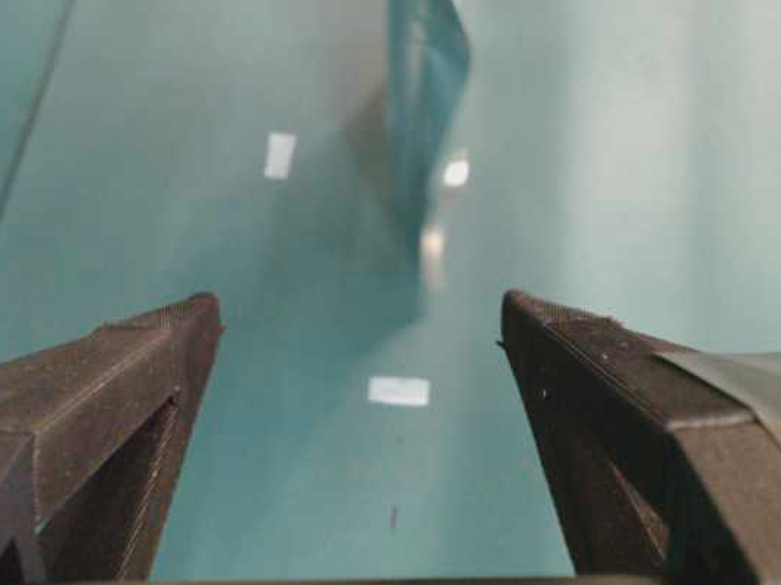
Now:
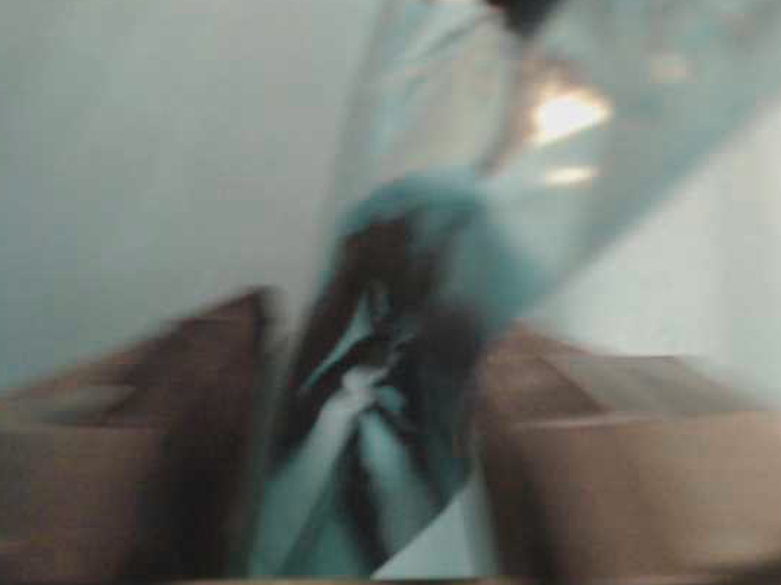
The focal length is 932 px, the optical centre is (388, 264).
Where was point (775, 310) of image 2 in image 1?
[707, 48]
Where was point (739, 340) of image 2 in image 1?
[679, 70]
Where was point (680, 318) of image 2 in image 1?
[638, 62]
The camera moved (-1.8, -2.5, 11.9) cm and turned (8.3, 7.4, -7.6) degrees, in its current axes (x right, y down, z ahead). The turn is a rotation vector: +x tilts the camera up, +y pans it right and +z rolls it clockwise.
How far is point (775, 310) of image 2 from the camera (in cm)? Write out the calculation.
Same point in image 1: (707, 48)
Lens distortion: small
With the camera's turn undone = (707, 48) rotated by (-8.3, -7.4, 7.6) degrees = (588, 225)
Disparity in x = 588 − 775 = -187 px
Pixels from centre = 588 − 388 = 200 px
Depth = (focal length × move right − pixels from centre × move ahead) ÷ disparity = (932 × (-1.8) − 200 × 11.9) ÷ (-187) = (-1677.6 − 2380) ÷ (-187) = -4057.6 ÷ (-187) = 21.7 cm
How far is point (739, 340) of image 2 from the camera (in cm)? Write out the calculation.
Same point in image 1: (679, 70)
Lens distortion: small
With the camera's turn undone = (679, 70) rotated by (-8.3, -7.4, 7.6) degrees = (561, 242)
Disparity in x = 561 − 739 = -178 px
Pixels from centre = 561 − 388 = 173 px
Depth = (focal length × move right − pixels from centre × move ahead) ÷ disparity = (932 × (-1.8) − 173 × 11.9) ÷ (-178) = (-1677.6 − 2058.7) ÷ (-178) = -3736.3 ÷ (-178) = 21.0 cm
